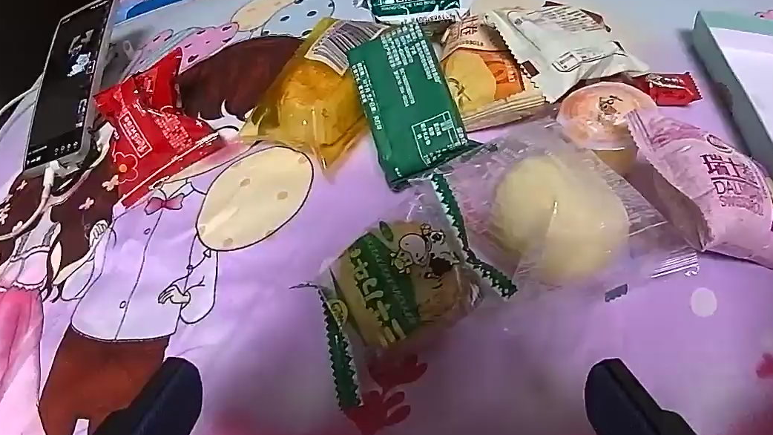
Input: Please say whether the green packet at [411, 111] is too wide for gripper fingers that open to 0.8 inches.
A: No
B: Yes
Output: B
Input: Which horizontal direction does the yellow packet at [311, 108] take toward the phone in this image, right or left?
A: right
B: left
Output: B
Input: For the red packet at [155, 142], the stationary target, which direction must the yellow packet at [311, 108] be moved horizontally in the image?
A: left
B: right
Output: A
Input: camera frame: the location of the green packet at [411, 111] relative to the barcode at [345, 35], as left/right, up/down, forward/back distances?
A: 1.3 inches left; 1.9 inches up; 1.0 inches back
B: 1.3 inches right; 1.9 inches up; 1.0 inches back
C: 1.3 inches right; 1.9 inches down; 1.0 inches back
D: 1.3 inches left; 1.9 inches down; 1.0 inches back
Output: C
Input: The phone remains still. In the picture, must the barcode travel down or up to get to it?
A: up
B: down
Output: B
